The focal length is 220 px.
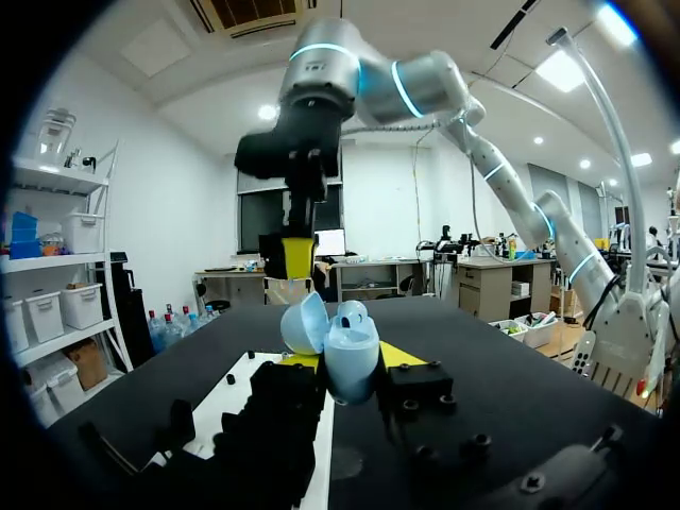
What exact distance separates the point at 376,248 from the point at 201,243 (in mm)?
2266

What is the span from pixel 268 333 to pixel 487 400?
42.4cm

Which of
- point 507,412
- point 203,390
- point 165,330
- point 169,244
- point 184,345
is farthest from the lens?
point 169,244

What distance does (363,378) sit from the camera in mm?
89

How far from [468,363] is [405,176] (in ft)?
9.31

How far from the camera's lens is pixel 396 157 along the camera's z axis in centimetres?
276.9

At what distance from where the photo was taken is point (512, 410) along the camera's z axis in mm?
150

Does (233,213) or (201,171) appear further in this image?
(233,213)

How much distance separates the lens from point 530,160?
104.59 inches

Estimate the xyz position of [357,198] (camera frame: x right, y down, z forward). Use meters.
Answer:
(0.090, -0.775, 2.760)

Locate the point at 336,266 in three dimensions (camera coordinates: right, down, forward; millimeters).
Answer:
(-148, 70, 2345)

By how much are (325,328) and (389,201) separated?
2812mm

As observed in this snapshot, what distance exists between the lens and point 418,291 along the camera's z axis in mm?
2576

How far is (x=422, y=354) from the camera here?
0.33 metres

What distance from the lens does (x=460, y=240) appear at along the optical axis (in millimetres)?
1870

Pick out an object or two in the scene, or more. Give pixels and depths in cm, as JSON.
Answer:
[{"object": "case", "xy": [351, 357], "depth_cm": 8.8}]

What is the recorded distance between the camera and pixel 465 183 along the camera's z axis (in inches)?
103.42

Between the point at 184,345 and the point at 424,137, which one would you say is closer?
the point at 184,345
